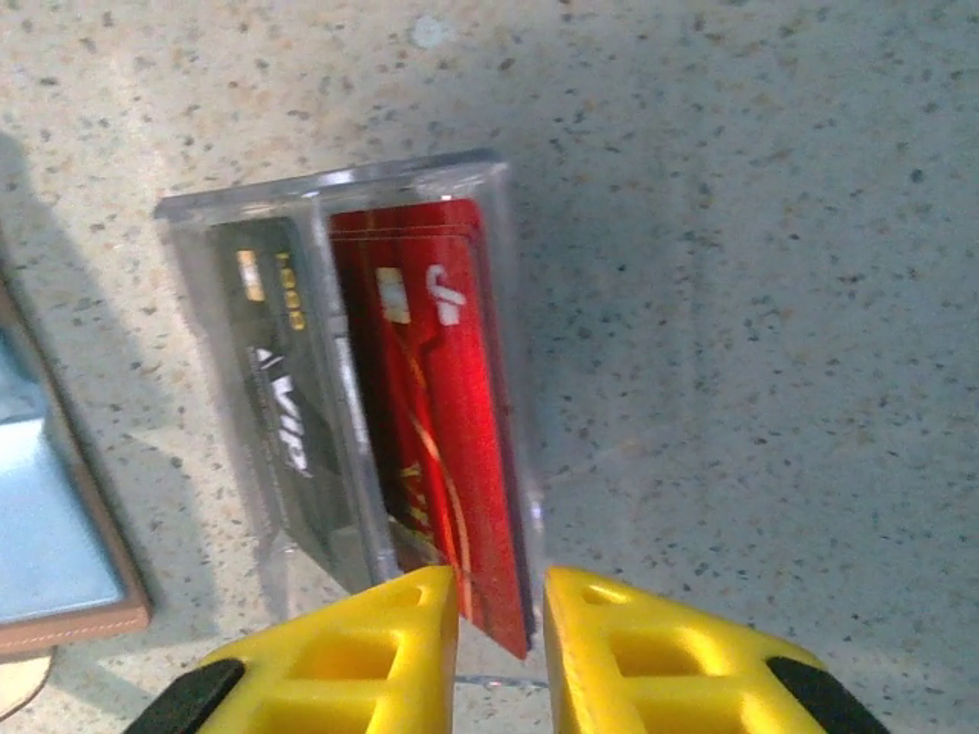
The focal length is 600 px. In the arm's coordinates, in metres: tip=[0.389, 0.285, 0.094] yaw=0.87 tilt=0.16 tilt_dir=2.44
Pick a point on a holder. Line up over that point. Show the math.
Holder: at (63, 535)
Going straight down, the gripper lands at: (499, 531)
Error right in the image ≈ -0.129 m
Error up in the image ≈ -0.037 m
Image right, in the arm's axes = (cos(yaw), sin(yaw)) = (cos(0.87), sin(0.87)) = (0.645, 0.764)
Image up, in the arm's axes = (-sin(yaw), cos(yaw)) = (-0.764, 0.645)
Move = error right × image right + error up × image up = -0.129 × (0.645, 0.764) + (-0.037) × (-0.764, 0.645) = (-0.055, -0.122) m
New position = tip + move = (0.389, 0.285) + (-0.055, -0.122) = (0.334, 0.163) m
Distance to move = √((-0.055)² + (-0.122)²) = 0.134 m
Lined up already (within 0.02 m)? 0.134 ≥ 0.02, so no
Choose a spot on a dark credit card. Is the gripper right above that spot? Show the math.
Dark credit card: at (291, 413)
Going straight down, the gripper lands at: (499, 531)
Error right in the image ≈ -0.047 m
Error up in the image ≈ 0.011 m
Image right, in the arm's axes = (cos(yaw), sin(yaw)) = (cos(0.87), sin(0.87)) = (0.645, 0.764)
Image up, in the arm's axes = (-sin(yaw), cos(yaw)) = (-0.764, 0.645)
Move = error right × image right + error up × image up = -0.047 × (0.645, 0.764) + 0.011 × (-0.764, 0.645) = (-0.039, -0.029) m
New position = tip + move = (0.389, 0.285) + (-0.039, -0.029) = (0.350, 0.256) m
Distance to move = √((-0.039)² + (-0.029)²) = 0.049 m
Lined up (within 0.02 m)? 0.049 ≥ 0.02, so no
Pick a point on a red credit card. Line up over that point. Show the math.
Red credit card: at (444, 428)
Going straight down, the gripper lands at: (499, 531)
Error right in the image ≈ -0.011 m
Error up in the image ≈ 0.016 m
Image right, in the arm's axes = (cos(yaw), sin(yaw)) = (cos(0.87), sin(0.87)) = (0.645, 0.764)
Image up, in the arm's axes = (-sin(yaw), cos(yaw)) = (-0.764, 0.645)
Move = error right × image right + error up × image up = -0.011 × (0.645, 0.764) + 0.016 × (-0.764, 0.645) = (-0.019, 0.002) m
New position = tip + move = (0.389, 0.285) + (-0.019, 0.002) = (0.370, 0.287) m
Distance to move = √((-0.019)² + 0.002²) = 0.019 m
Lined up already (within 0.02 m)? 0.019 < 0.02, so yes
